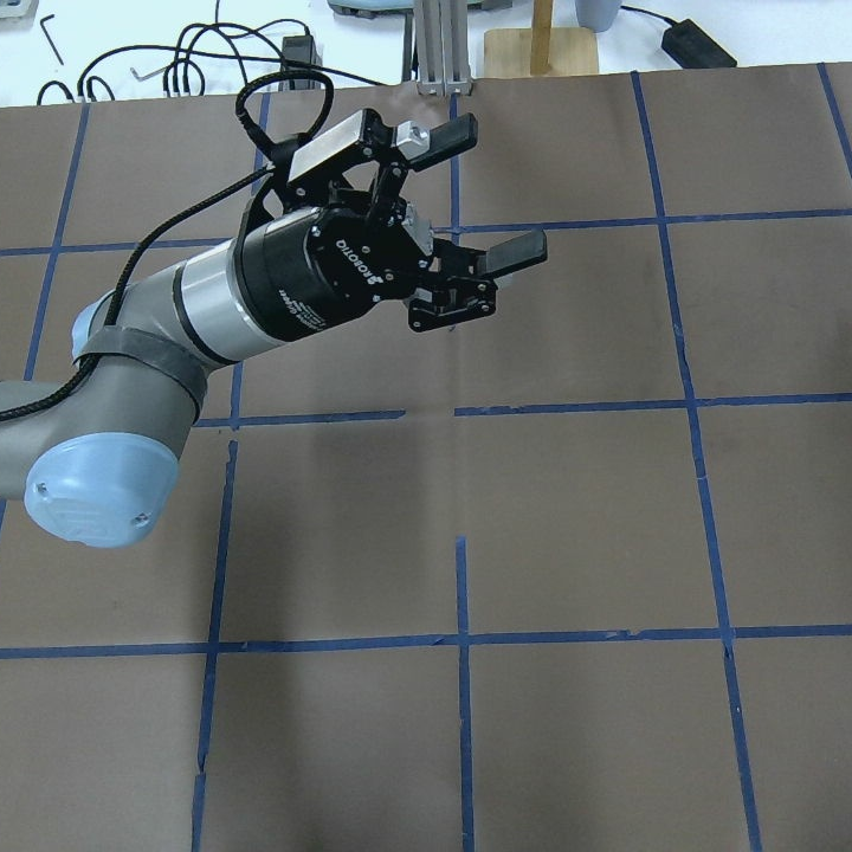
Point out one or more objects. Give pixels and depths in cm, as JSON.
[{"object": "silver aluminium frame post", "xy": [443, 26], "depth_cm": 97.0}, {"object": "wooden mug tree stand", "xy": [543, 49], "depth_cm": 114.8}]
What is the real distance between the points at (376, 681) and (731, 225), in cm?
64.6
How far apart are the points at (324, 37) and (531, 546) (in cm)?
85.1
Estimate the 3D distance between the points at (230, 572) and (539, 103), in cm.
68.5
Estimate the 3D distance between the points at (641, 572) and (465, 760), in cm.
24.3
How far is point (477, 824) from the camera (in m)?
0.717
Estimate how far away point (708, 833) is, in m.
0.706
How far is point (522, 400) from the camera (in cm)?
88.5
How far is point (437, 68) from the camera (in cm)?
102.6
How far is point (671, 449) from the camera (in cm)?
85.6
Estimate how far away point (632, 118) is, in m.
1.036
